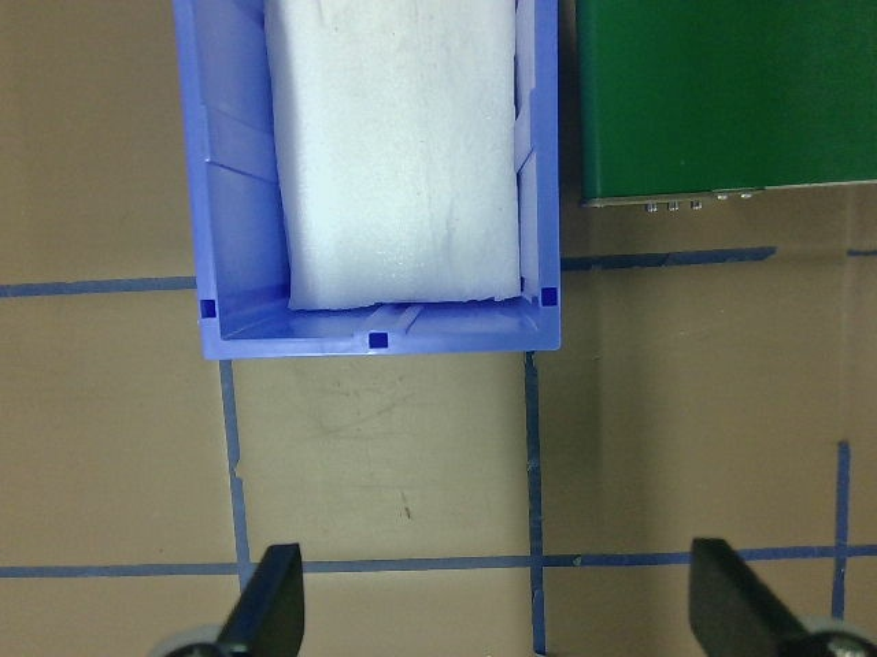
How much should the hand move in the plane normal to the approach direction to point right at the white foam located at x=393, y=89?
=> left 1.9 inches, up 7.5 inches
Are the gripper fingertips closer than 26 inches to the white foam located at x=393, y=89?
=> yes
